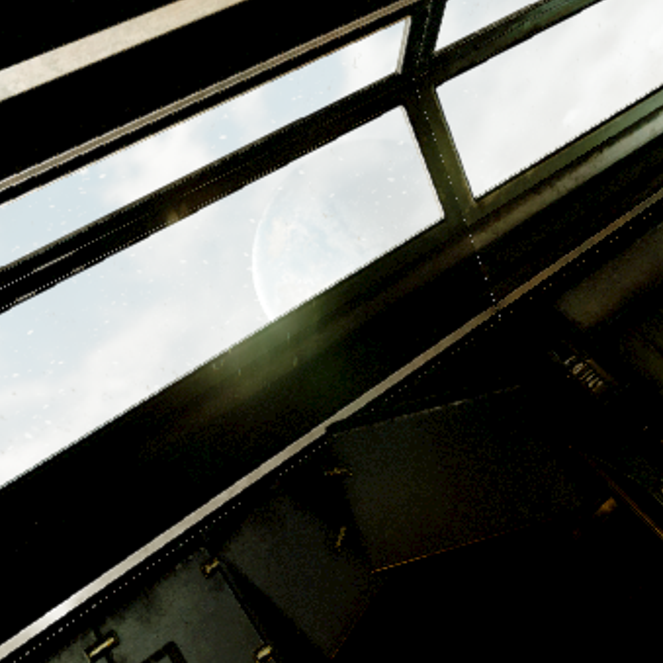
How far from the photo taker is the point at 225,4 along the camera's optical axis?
187 cm

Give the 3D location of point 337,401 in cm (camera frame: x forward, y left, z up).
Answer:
(291, -1, -31)

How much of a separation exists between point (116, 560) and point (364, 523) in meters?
1.02

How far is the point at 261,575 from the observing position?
2.59 meters

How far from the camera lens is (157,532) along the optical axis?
101 inches

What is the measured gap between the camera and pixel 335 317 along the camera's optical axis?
9.31 feet

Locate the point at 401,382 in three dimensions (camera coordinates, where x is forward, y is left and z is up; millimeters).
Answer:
(3073, -315, -230)

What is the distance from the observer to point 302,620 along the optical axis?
8.29 feet

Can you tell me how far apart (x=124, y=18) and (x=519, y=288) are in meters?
2.37

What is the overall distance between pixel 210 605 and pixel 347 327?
1285 mm

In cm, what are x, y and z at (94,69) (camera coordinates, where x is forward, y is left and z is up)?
(173, 70, 78)

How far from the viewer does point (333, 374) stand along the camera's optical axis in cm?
288

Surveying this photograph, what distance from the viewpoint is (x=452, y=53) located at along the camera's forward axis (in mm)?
2906

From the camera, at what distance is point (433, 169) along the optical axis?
298cm

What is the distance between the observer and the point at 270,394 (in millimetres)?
2734
